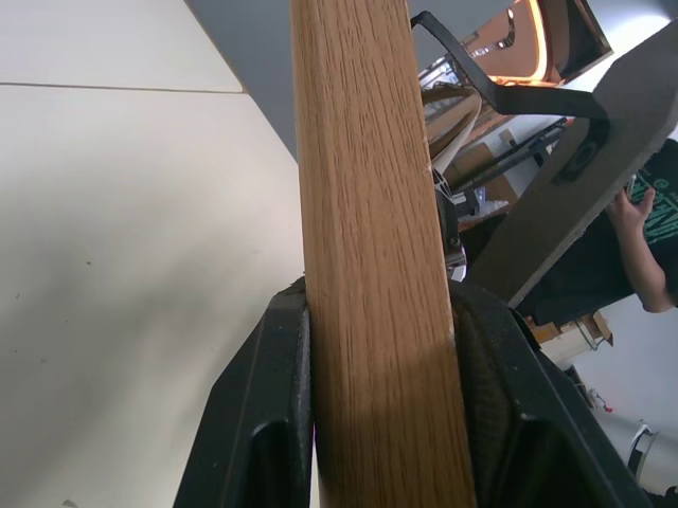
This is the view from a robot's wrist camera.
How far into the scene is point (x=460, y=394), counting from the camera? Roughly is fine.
Around 3 in.
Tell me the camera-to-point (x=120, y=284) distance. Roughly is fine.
Around 10 in.
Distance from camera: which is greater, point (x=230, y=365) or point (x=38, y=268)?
Point (x=38, y=268).
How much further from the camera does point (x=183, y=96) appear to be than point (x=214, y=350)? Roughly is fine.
Around 6 in.
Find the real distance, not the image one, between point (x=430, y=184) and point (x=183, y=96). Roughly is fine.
Around 17 in.
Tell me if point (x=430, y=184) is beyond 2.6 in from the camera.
Yes.
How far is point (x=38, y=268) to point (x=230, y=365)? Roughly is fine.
Around 8 in.
